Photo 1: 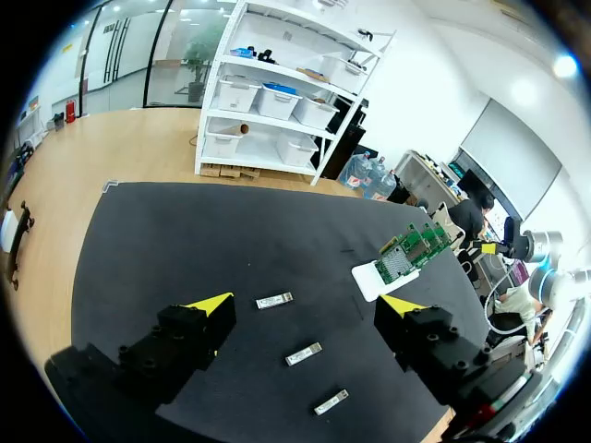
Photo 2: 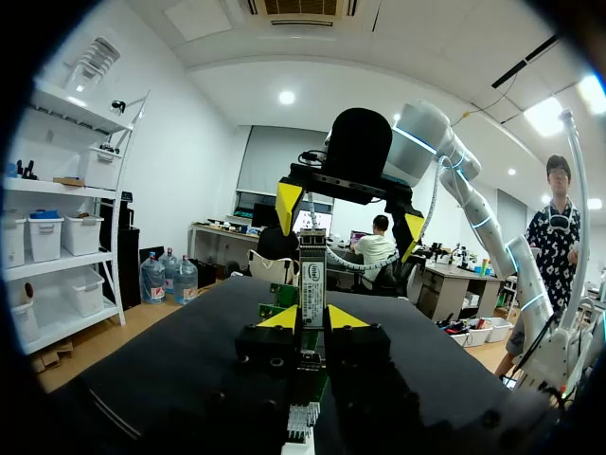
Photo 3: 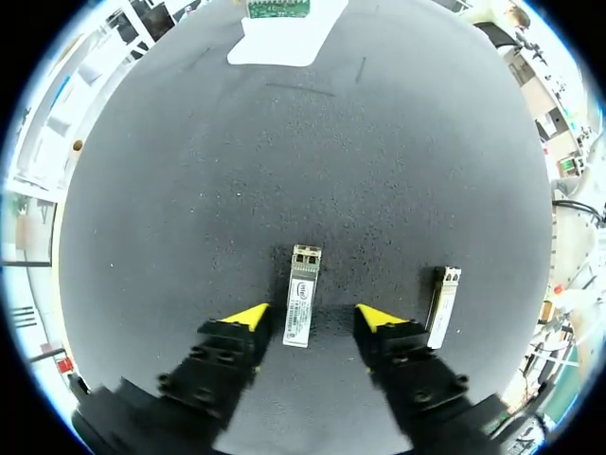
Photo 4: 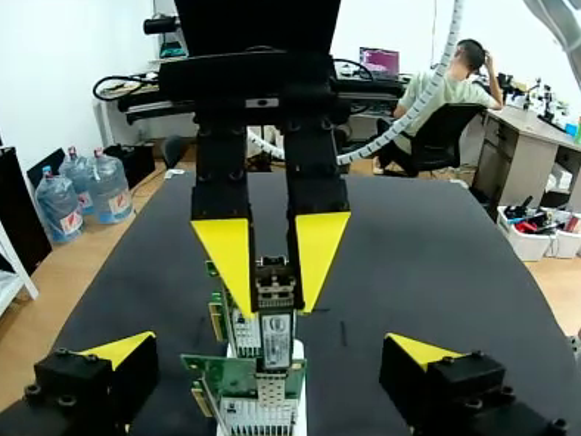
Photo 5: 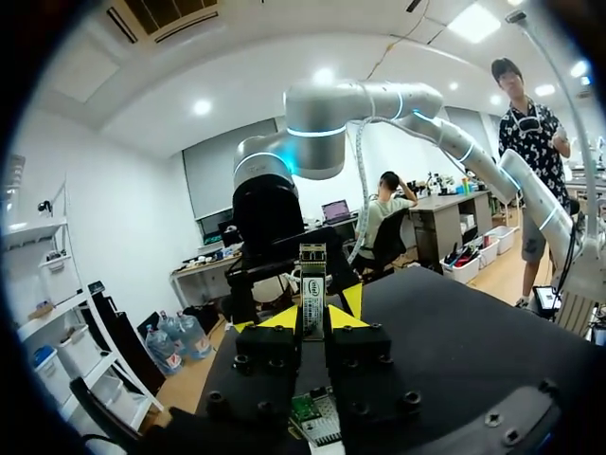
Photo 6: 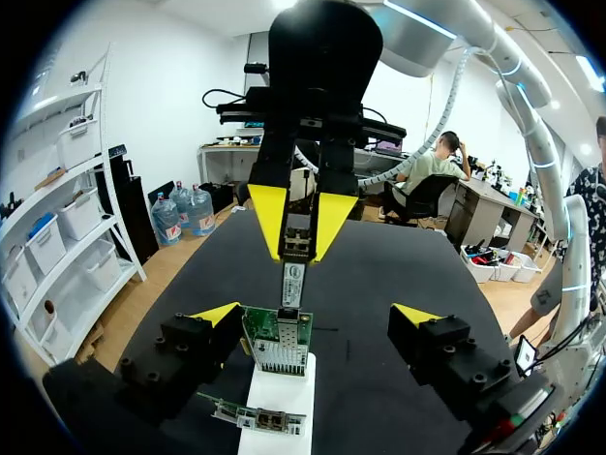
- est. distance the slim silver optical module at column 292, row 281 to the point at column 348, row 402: 0.20m
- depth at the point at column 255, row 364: 0.23m
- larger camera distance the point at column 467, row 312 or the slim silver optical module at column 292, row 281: the point at column 467, row 312
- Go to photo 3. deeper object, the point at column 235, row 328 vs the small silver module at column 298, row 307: the small silver module at column 298, row 307
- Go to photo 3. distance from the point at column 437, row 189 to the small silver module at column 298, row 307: 0.12m
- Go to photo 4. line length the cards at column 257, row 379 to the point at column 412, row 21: 3.23m
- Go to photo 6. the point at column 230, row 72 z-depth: 2.32m
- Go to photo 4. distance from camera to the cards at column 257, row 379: 0.14m
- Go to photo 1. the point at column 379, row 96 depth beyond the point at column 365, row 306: 1.45m
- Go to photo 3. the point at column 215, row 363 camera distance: 0.06m
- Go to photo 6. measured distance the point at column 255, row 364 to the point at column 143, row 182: 2.20m
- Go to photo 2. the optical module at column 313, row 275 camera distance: 0.12m
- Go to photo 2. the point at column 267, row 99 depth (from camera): 2.18m
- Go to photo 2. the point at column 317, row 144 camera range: 3.13m
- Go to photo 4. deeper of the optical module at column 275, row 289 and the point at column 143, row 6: the point at column 143, row 6
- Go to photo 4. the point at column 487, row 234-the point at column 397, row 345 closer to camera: the point at column 397, row 345
